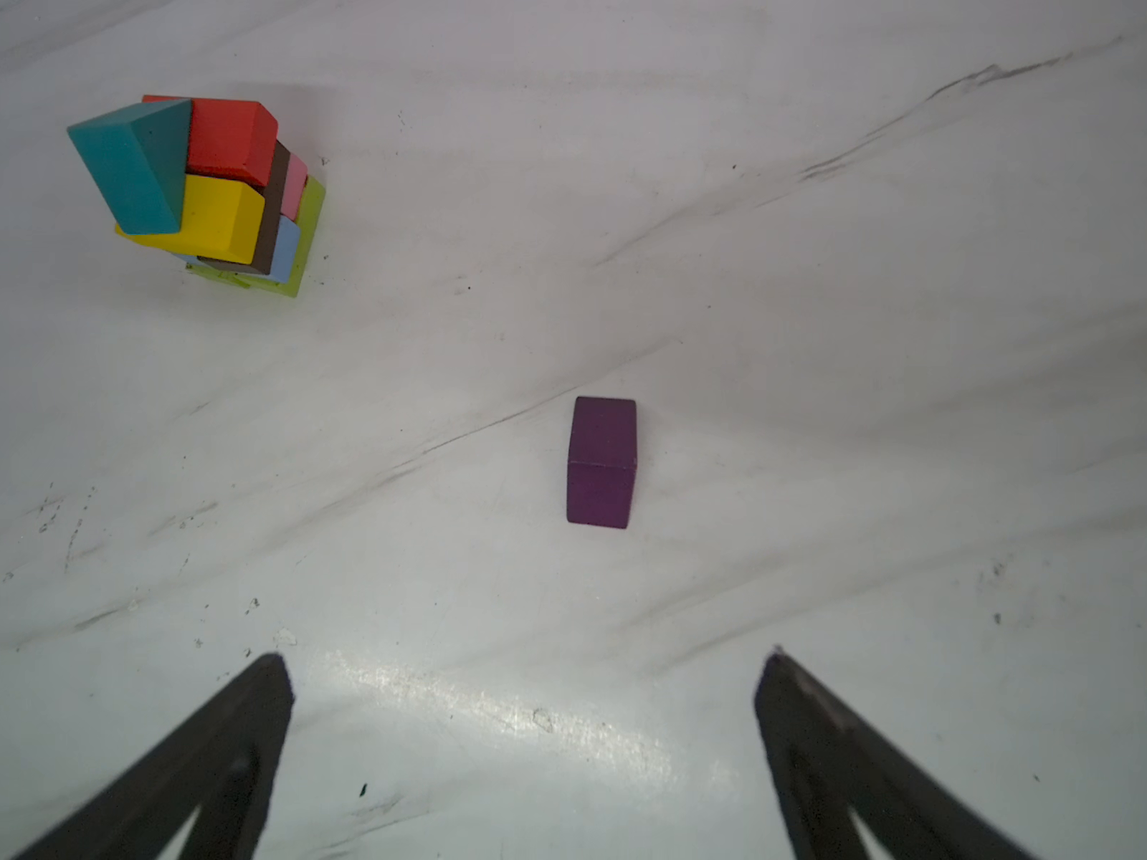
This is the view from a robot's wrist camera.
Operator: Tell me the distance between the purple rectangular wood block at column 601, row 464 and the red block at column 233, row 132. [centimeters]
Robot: Just about 21.2 cm.
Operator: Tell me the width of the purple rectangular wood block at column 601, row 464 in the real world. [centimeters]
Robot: About 2.9 cm across.
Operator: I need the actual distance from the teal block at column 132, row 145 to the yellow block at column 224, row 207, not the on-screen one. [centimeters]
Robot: That's roughly 3.6 cm.
